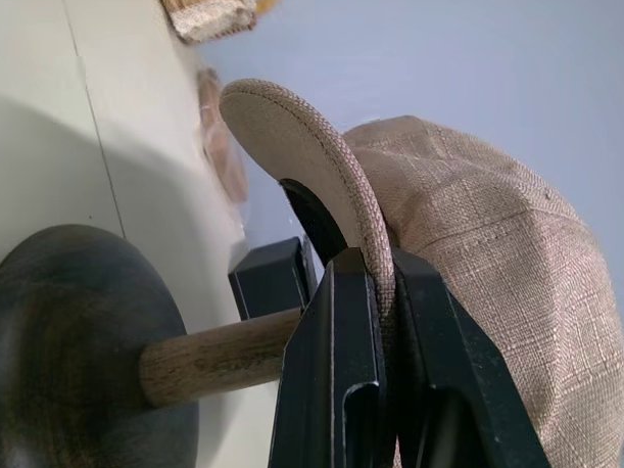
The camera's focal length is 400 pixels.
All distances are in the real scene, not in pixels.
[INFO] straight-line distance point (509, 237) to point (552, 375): 34 millimetres
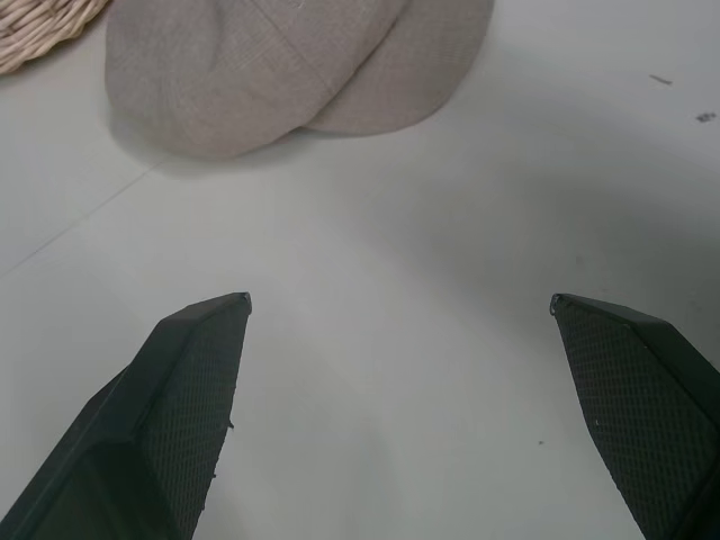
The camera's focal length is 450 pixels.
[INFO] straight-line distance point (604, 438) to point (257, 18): 237 millimetres
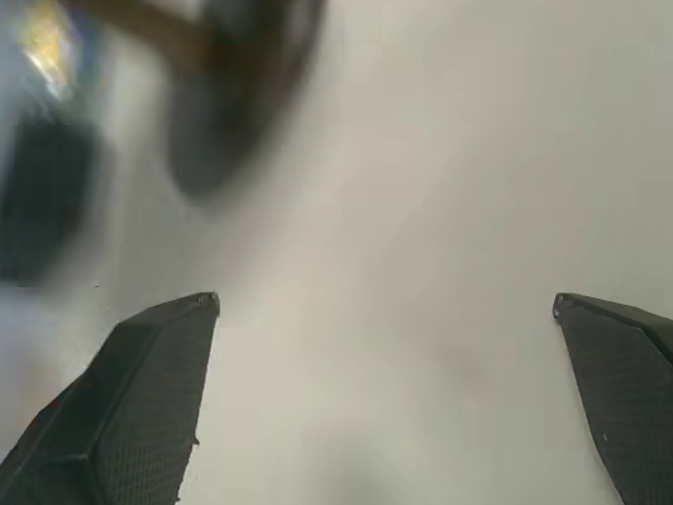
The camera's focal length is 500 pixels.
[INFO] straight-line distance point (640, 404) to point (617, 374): 6 millimetres
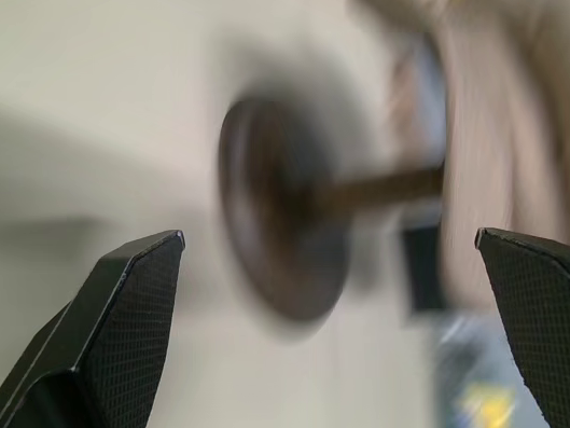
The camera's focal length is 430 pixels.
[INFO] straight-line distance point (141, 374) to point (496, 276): 78 millimetres
